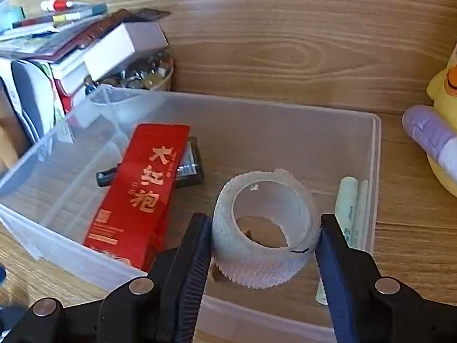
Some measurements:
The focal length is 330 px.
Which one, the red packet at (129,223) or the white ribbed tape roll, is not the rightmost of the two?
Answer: The red packet.
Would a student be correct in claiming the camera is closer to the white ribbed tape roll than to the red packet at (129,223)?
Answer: Yes.
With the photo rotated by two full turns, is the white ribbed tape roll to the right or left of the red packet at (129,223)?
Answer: Right.
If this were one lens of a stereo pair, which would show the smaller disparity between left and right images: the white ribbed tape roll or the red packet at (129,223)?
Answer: The red packet.
